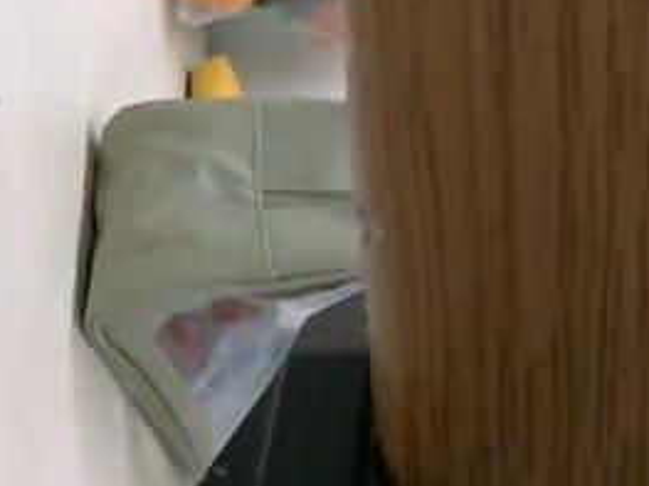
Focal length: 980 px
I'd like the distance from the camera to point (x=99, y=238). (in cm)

roughly 38.4 centimetres

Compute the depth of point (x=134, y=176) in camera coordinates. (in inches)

roughly 15.2 inches

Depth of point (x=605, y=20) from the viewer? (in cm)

roughly 5.1 centimetres

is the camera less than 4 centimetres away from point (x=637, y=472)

no

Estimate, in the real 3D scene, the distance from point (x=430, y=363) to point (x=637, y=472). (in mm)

roughly 15 millimetres

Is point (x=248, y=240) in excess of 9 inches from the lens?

yes

